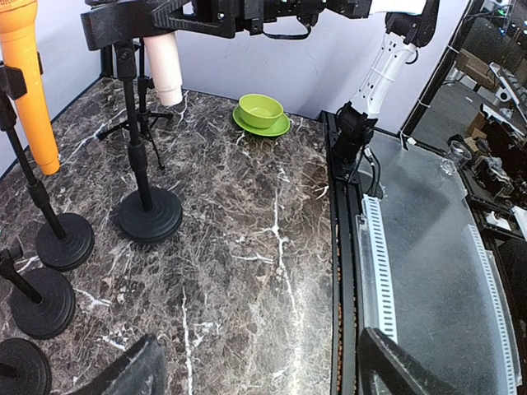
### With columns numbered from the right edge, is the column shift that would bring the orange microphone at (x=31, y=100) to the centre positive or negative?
Negative.

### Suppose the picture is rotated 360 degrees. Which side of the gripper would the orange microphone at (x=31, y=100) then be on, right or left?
Left.

